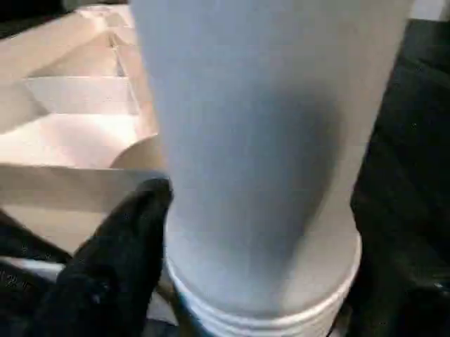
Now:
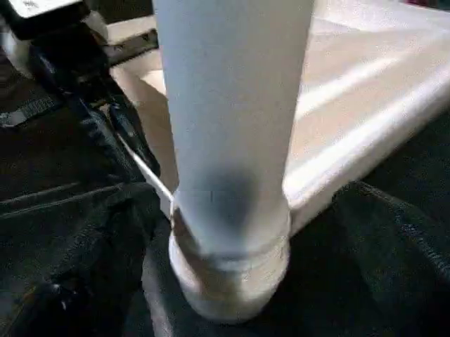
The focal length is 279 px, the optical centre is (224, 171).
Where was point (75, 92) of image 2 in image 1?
out of view
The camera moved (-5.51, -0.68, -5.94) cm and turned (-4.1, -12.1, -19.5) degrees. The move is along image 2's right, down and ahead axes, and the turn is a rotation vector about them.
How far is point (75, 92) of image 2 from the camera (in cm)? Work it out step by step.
Match in image 1: out of view, so can't triangulate
Depth by eye ≈ 21.2 cm
